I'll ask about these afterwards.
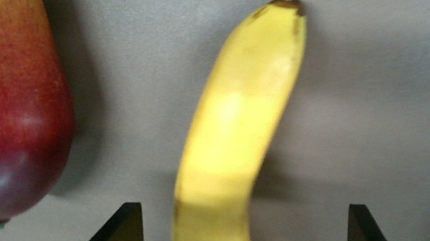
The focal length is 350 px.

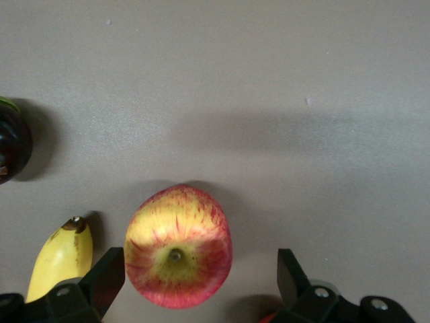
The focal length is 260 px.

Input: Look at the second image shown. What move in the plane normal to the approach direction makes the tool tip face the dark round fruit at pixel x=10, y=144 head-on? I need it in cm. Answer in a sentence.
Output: Getting the TCP in line with the dark round fruit at pixel x=10, y=144 takes 12.3 cm to the left and 7.4 cm up.
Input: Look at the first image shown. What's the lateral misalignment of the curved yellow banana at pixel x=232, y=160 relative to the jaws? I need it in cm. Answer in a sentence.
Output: Measured sideways from the fingers, the position of the curved yellow banana at pixel x=232, y=160 is 0.5 cm to the left.
